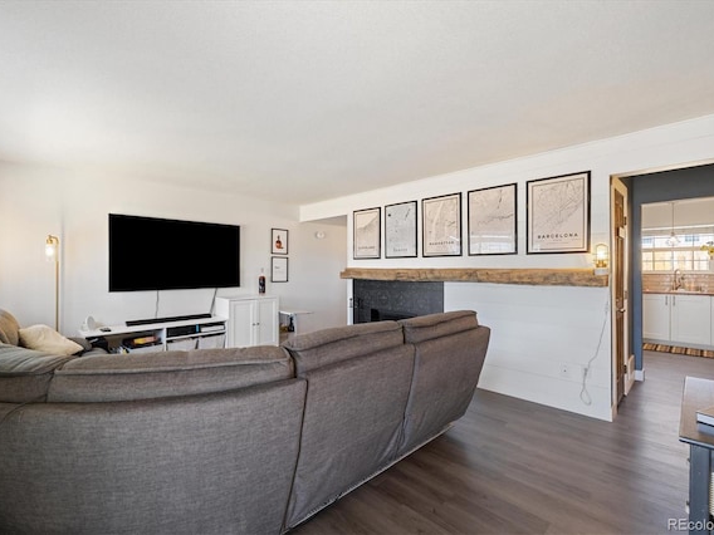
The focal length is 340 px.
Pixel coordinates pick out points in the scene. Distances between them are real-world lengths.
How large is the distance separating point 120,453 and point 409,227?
3.92m

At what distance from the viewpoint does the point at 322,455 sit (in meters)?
1.60

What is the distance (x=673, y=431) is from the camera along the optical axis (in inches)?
109

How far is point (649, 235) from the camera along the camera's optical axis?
6.37 m

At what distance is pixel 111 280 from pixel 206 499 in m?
3.69

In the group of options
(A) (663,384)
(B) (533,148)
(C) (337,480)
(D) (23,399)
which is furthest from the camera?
(A) (663,384)

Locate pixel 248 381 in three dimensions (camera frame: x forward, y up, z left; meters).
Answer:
(1.32, -0.44, 0.42)

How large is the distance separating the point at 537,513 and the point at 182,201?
4880 mm

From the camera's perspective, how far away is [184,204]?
4640mm

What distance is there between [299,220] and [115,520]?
5.19 metres

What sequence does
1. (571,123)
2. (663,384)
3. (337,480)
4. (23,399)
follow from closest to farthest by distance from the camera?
(23,399) < (337,480) < (571,123) < (663,384)

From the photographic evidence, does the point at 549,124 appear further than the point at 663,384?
No

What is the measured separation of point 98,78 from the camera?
1.93 metres

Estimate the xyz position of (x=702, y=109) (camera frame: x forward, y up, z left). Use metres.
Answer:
(2.50, 1.12, -2.44)

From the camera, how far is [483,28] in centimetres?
159

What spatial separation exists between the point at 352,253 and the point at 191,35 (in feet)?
12.5

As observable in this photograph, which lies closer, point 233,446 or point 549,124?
point 233,446

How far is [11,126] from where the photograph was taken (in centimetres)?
258

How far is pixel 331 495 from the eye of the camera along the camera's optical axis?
176 centimetres

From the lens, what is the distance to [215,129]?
106 inches

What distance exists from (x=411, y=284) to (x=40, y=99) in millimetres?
3867

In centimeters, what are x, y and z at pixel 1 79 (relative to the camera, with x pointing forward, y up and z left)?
(193, 109, 207)

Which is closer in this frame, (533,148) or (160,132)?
(160,132)
